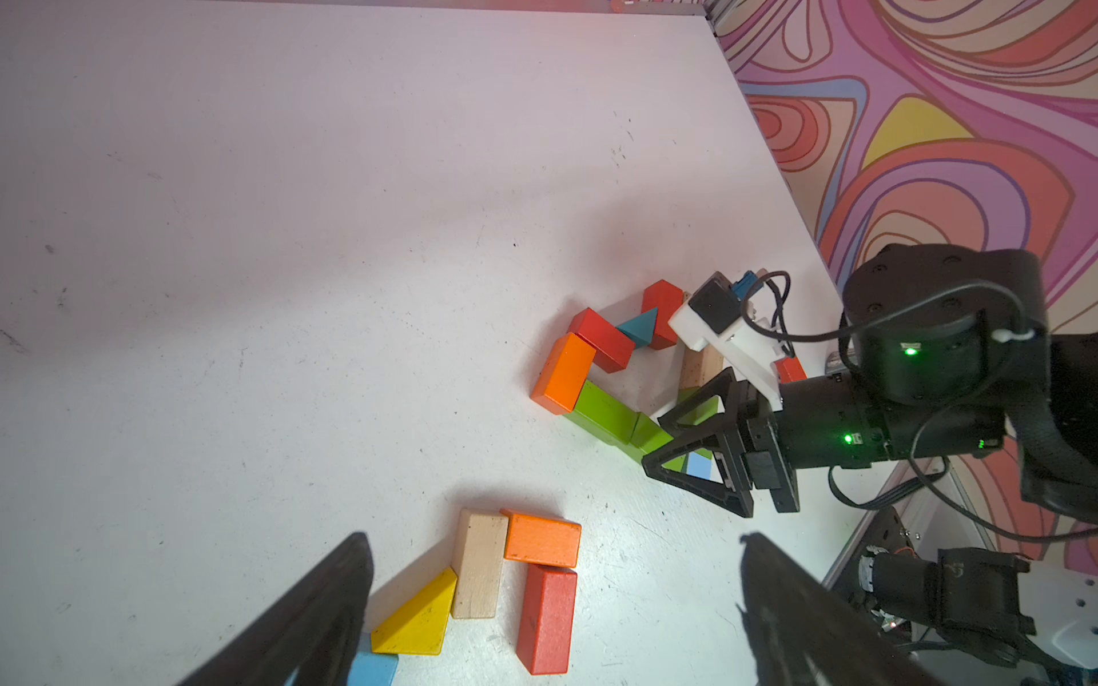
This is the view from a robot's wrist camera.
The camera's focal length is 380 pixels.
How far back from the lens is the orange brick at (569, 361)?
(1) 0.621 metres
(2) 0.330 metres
2
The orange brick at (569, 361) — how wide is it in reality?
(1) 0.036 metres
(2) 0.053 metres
1
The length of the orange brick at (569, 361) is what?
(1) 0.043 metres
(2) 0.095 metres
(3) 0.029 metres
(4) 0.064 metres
4
